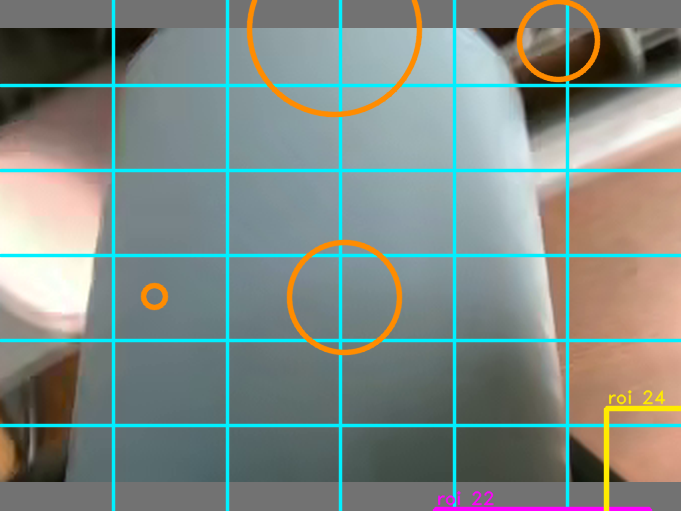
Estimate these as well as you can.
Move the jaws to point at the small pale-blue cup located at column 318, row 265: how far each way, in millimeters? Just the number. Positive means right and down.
(+1, -40)
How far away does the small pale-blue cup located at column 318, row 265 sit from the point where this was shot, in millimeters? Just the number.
65
